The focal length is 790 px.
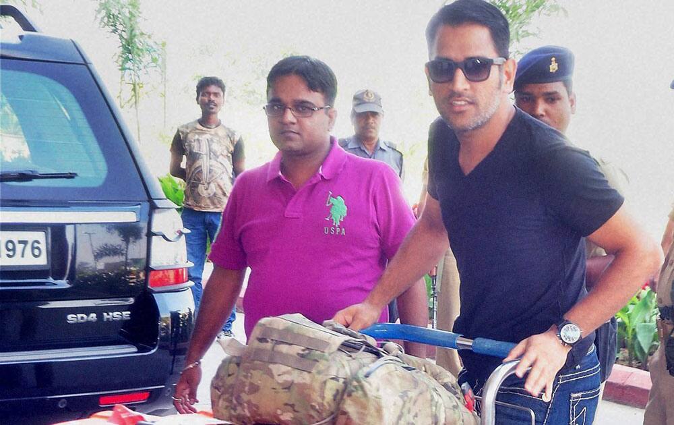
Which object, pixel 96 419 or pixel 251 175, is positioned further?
pixel 251 175

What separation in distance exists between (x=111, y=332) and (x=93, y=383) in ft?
0.70

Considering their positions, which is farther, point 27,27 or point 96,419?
point 27,27

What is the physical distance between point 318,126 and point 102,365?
122 centimetres

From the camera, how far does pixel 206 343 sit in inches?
110

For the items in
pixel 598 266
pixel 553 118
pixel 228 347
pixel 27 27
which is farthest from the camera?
pixel 27 27

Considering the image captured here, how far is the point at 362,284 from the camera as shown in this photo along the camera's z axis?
8.66ft

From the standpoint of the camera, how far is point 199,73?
1538 cm

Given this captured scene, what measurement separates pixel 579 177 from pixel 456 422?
0.67m

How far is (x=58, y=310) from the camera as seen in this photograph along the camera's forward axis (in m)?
2.98

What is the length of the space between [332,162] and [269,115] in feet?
0.93

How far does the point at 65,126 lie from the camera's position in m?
3.19

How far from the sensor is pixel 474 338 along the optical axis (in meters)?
2.08

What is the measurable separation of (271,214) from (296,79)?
488 millimetres

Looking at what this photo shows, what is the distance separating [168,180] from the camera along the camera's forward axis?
12164 mm

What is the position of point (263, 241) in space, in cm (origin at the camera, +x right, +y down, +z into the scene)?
(-25, 10, 270)

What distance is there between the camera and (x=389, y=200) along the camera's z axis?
2.71m

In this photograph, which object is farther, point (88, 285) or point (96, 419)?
point (88, 285)

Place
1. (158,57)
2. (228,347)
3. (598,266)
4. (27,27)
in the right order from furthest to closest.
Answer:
(158,57) → (27,27) → (598,266) → (228,347)

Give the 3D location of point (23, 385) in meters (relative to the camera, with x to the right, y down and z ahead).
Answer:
(-1.13, 0.62, 2.84)

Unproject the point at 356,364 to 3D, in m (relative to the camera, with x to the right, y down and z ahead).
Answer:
(0.04, 0.28, 1.46)

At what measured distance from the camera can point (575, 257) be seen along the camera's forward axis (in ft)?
6.61

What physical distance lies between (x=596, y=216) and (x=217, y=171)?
5311 mm
